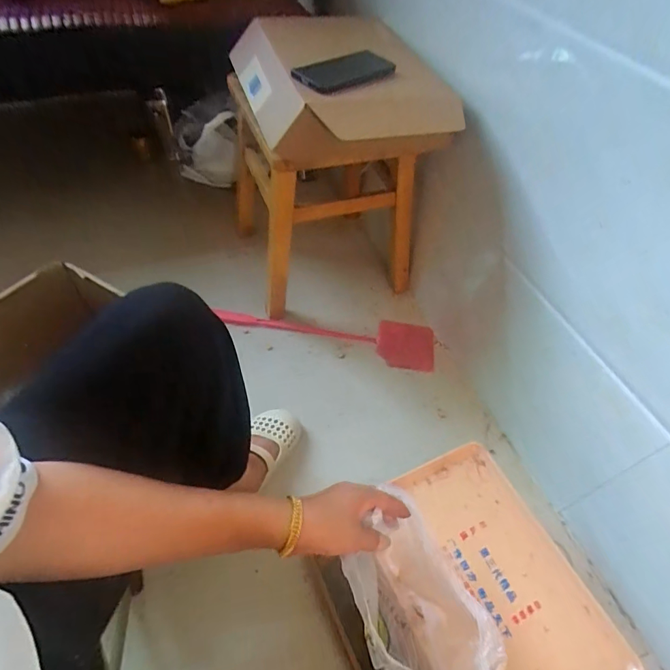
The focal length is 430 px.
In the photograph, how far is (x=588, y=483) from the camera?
2.183ft

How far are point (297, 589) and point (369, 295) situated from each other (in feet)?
2.06

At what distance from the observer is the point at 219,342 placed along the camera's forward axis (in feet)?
1.36

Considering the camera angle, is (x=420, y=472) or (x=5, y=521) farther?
(x=420, y=472)

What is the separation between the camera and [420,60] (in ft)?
2.29

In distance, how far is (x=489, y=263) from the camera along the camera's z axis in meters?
1.04

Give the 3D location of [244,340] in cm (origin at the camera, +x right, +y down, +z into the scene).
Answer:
(-19.4, 1.2, 91.5)

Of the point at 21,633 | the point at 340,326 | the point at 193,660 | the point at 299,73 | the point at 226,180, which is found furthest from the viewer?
the point at 226,180

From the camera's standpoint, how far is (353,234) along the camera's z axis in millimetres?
1062

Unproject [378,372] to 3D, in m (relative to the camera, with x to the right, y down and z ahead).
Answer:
(0.090, 0.078, 0.891)

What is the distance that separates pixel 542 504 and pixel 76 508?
714 millimetres

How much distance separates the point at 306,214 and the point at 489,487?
0.58 m

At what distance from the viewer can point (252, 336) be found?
92.9 centimetres

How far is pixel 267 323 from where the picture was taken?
95.4 centimetres

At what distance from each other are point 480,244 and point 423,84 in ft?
1.29

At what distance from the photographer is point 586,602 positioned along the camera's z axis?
0.55 metres

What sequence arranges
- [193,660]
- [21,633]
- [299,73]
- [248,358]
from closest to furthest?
[21,633] < [193,660] < [299,73] < [248,358]

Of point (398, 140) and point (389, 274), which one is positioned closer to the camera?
point (398, 140)

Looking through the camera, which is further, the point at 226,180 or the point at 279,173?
the point at 226,180

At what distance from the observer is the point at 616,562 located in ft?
2.19

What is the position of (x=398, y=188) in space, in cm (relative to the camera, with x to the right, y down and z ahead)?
(12.8, -29.3, 85.4)

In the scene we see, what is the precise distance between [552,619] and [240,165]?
1.02 metres

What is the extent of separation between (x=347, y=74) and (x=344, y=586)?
2.763 ft
